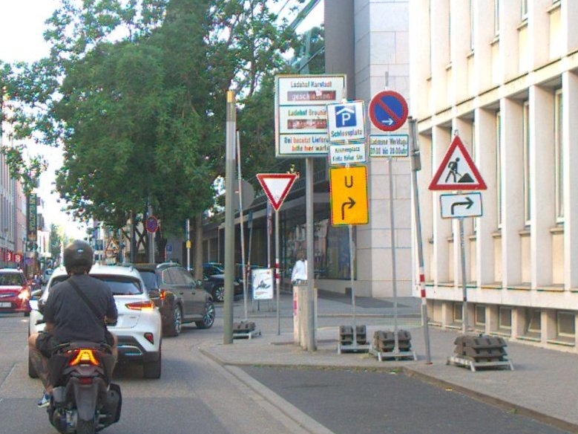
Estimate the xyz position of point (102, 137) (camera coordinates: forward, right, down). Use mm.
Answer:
(37712, -5921, -2412)

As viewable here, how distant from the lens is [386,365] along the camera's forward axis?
55.0 feet

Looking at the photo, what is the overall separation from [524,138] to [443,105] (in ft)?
13.3

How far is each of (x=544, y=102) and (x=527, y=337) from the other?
3.61 metres

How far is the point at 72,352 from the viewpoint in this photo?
9.65 metres

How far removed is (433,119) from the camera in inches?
962

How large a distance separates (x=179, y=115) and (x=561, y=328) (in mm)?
24415

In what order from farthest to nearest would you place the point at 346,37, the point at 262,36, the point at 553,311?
1. the point at 346,37
2. the point at 262,36
3. the point at 553,311

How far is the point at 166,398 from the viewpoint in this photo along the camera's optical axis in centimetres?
1379

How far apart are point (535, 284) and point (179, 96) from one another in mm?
20521

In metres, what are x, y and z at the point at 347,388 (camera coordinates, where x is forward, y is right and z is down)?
(14.67, 0.70, 1.98)

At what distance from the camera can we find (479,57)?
21718mm

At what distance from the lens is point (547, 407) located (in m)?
11.8

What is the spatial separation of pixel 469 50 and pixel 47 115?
22289 millimetres

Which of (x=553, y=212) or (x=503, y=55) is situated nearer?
(x=553, y=212)

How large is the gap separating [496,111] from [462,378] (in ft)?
26.6

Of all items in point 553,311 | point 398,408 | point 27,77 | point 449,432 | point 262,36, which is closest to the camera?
point 449,432

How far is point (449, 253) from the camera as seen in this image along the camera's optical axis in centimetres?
2400

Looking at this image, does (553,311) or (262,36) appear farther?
(262,36)

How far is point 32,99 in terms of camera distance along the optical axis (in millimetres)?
42195

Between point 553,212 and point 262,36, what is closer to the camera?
point 553,212

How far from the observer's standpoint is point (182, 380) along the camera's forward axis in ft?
52.7

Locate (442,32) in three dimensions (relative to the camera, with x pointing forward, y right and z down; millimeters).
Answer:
(24295, 2996, -3466)
